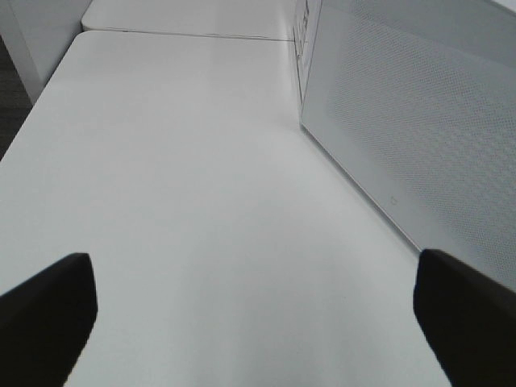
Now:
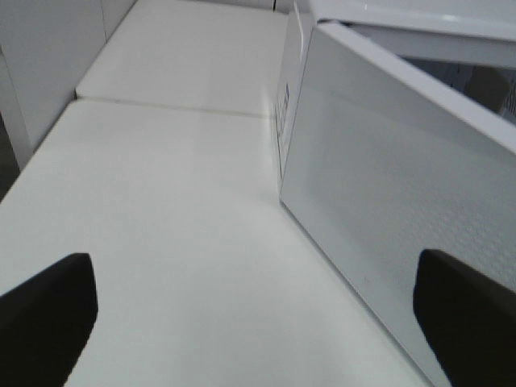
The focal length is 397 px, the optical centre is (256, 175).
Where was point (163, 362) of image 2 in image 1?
[188, 283]
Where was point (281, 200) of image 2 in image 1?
[302, 124]
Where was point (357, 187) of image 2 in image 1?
[384, 100]
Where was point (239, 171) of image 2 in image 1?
[257, 97]
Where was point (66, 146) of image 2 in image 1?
[77, 79]
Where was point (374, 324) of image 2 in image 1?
[401, 244]
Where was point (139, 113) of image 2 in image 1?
[148, 41]
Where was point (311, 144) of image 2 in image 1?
[333, 58]
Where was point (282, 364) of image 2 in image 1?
[307, 283]
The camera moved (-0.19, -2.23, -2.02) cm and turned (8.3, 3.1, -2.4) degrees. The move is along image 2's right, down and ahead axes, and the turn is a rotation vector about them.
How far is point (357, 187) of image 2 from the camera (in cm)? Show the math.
Same point in image 1: (384, 100)
Lens distortion: small
Without the rotation = (384, 100) rotated by (-8.3, -3.1, 2.4) degrees = (361, 164)
Parallax in y = 164 - 187 = -23 px
Pixels from centre = 164 - 175 = -11 px
Depth = (focal length * move down - pixels from centre * move ahead) / parallax = (397 * (-2.23) - (-11) * (-2.02)) / (-23) = (-885.31 - 22.22) / (-23) = -907.53 / (-23) = 39.5 cm
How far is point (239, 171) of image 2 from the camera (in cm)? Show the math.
Same point in image 1: (257, 97)
Lens distortion: small
Without the rotation = (257, 97) rotated by (-8.3, -3.1, 2.4) degrees = (238, 155)
Parallax in y = 155 - 171 = -16 px
Pixels from centre = 155 - 175 = -20 px
Depth = (focal length * move down - pixels from centre * move ahead) / parallax = (397 * (-2.23) - (-20) * (-2.02)) / (-16) = (-885.31 - 40.4) / (-16) = -925.71 / (-16) = 57.9 cm
